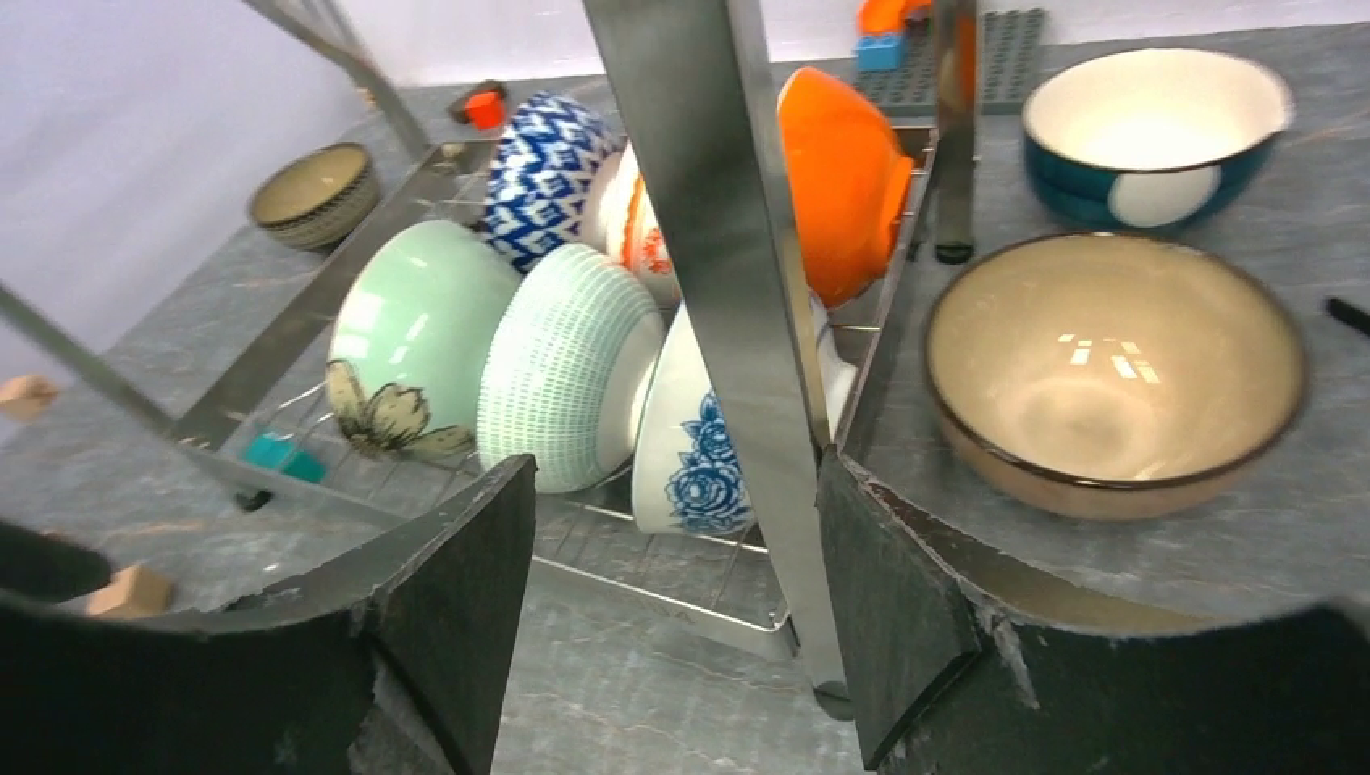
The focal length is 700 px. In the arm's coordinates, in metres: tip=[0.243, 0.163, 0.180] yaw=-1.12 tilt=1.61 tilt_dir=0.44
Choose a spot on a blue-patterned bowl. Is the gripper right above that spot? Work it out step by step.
Blue-patterned bowl: at (558, 141)
Going straight down, the gripper lands at: (801, 713)
Offset right in the picture ≈ -0.066 m
Offset up in the picture ≈ 0.219 m
Picture right, in the arm's axes = (cos(yaw), sin(yaw)) = (cos(-1.12), sin(-1.12)) = (0.436, -0.900)
Picture up, in the arm's axes = (-sin(yaw), cos(yaw)) = (0.900, 0.436)
Move = offset right * picture right + offset up * picture up = -0.066 * (0.436, -0.900) + 0.219 * (0.900, 0.436) = (0.168, 0.155) m
New position = tip + move = (0.243, 0.163) + (0.168, 0.155) = (0.411, 0.318) m
Length of the move = sqrt(0.168^2 + 0.155^2) = 0.229 m
Lined up (within 0.02 m)? 0.229 >= 0.02, so no
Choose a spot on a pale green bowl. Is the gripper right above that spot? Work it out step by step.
Pale green bowl: at (430, 294)
Going straight down, the gripper lands at: (801, 713)
Offset right in the picture ≈ -0.113 m
Offset up in the picture ≈ 0.129 m
Picture right, in the arm's axes = (cos(yaw), sin(yaw)) = (cos(-1.12), sin(-1.12)) = (0.436, -0.900)
Picture up, in the arm's axes = (-sin(yaw), cos(yaw)) = (0.900, 0.436)
Move = offset right * picture right + offset up * picture up = -0.113 * (0.436, -0.900) + 0.129 * (0.900, 0.436) = (0.067, 0.158) m
New position = tip + move = (0.243, 0.163) + (0.067, 0.158) = (0.310, 0.321) m
Length of the move = sqrt(0.067^2 + 0.158^2) = 0.172 m
Lined up (within 0.02 m)? 0.172 >= 0.02, so no
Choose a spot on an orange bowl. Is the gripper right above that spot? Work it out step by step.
Orange bowl: at (848, 165)
Going straight down, the gripper lands at: (801, 713)
Offset right in the picture ≈ 0.059 m
Offset up in the picture ≈ 0.160 m
Picture right, in the arm's axes = (cos(yaw), sin(yaw)) = (cos(-1.12), sin(-1.12)) = (0.436, -0.900)
Picture up, in the arm's axes = (-sin(yaw), cos(yaw)) = (0.900, 0.436)
Move = offset right * picture right + offset up * picture up = 0.059 * (0.436, -0.900) + 0.160 * (0.900, 0.436) = (0.170, 0.017) m
New position = tip + move = (0.243, 0.163) + (0.170, 0.017) = (0.413, 0.180) m
Length of the move = sqrt(0.170^2 + 0.017^2) = 0.171 m
Lined up (within 0.02 m)? 0.171 >= 0.02, so no
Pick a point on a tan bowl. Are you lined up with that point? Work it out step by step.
Tan bowl: at (1115, 362)
Going straight down, the gripper lands at: (801, 713)
Offset right in the picture ≈ 0.157 m
Offset up in the picture ≈ 0.123 m
Picture right, in the arm's axes = (cos(yaw), sin(yaw)) = (cos(-1.12), sin(-1.12)) = (0.436, -0.900)
Picture up, in the arm's axes = (-sin(yaw), cos(yaw)) = (0.900, 0.436)
Move = offset right * picture right + offset up * picture up = 0.157 * (0.436, -0.900) + 0.123 * (0.900, 0.436) = (0.179, -0.088) m
New position = tip + move = (0.243, 0.163) + (0.179, -0.088) = (0.422, 0.075) m
Length of the move = sqrt(0.179^2 + (-0.088)^2) = 0.199 m
Lined up (within 0.02 m)? 0.199 >= 0.02, so no
